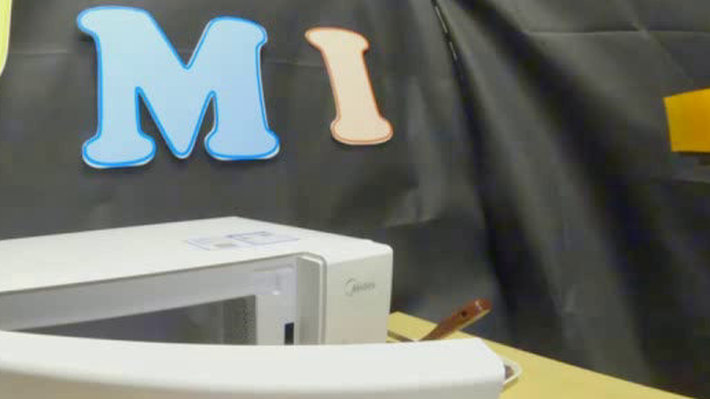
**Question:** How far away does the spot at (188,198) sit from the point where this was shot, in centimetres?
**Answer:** 67.0 cm

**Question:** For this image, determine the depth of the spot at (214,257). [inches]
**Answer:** 12.5 in

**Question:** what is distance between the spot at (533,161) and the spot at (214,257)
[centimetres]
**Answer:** 100.2 cm

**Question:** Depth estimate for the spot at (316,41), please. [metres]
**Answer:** 0.930 m

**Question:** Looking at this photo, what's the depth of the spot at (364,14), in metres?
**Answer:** 1.087 m

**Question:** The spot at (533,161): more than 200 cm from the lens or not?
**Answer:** no

